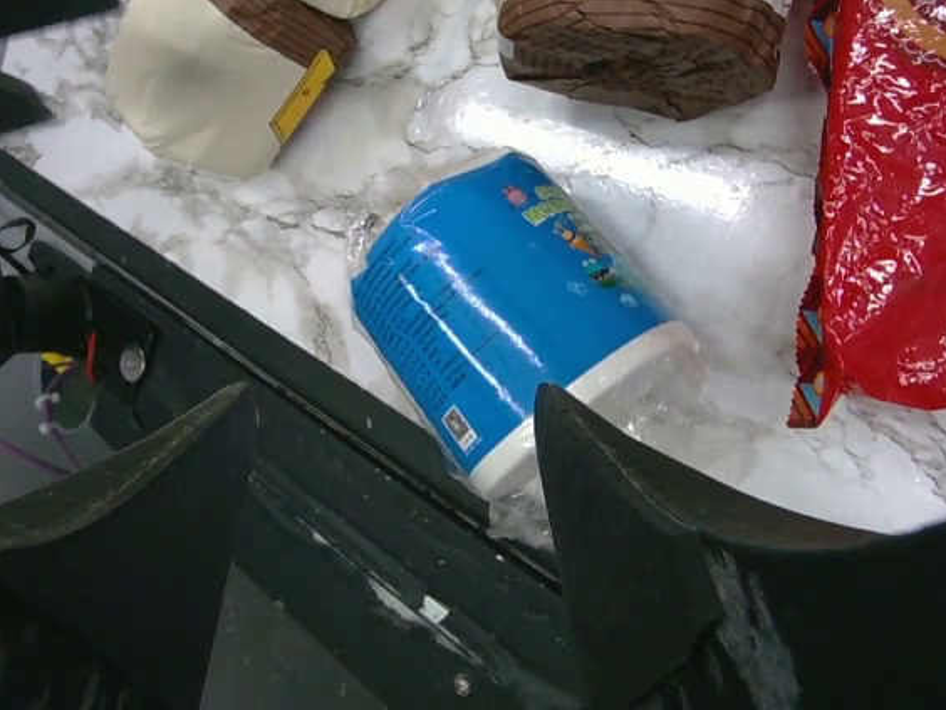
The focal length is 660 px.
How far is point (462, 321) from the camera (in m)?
0.251
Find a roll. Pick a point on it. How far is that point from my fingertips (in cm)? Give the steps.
Where the fingertips would meet: pixel (391, 398), depth ~ 14.9 cm
Roll: pixel (639, 5), depth ~ 22.0 cm
Forward = object depth - fingertip depth = 22.0 - 14.9 = 7.1 cm
Right of the fingertips ~ 8.1 cm
Down from the fingertips ~ -12.2 cm
Straight-line distance = sqrt(forward**2 + right**2 + down**2) = sqrt(7.1**2 + 8.1**2 + (-12.2)**2) = 16.3 cm
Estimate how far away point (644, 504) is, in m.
0.080
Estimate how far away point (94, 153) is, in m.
0.569
